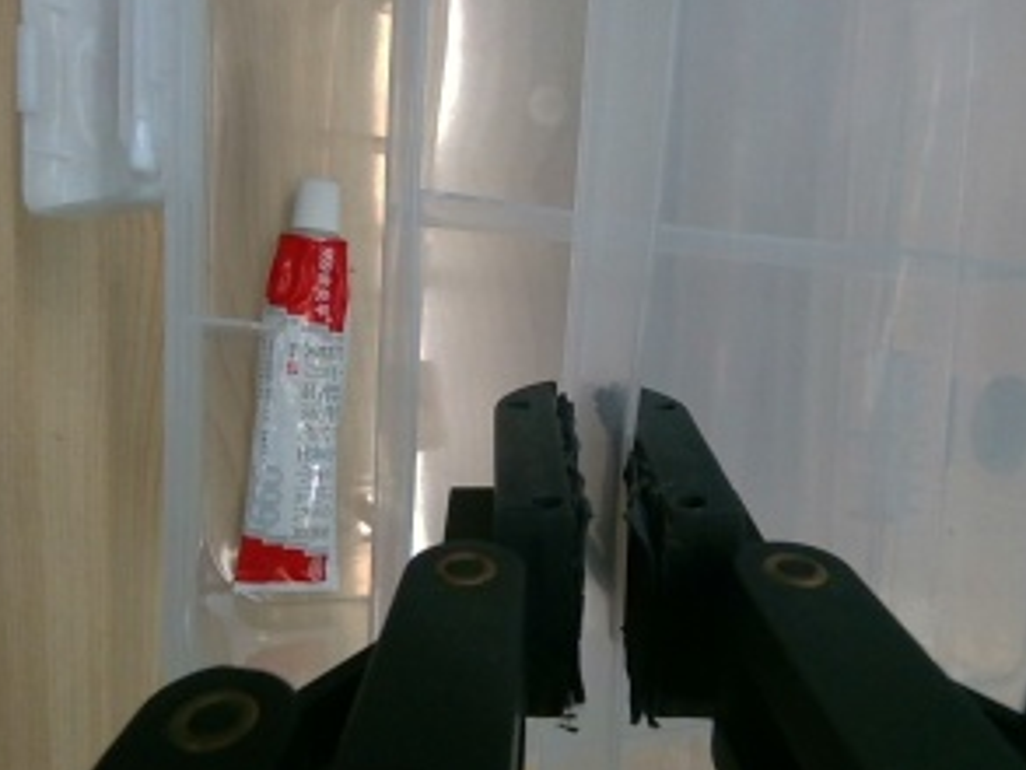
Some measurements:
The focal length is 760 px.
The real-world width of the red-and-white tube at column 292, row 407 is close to 2.7 centimetres.
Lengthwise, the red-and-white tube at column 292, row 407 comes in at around 13.0 centimetres.
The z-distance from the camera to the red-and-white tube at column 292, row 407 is 23.8 centimetres.
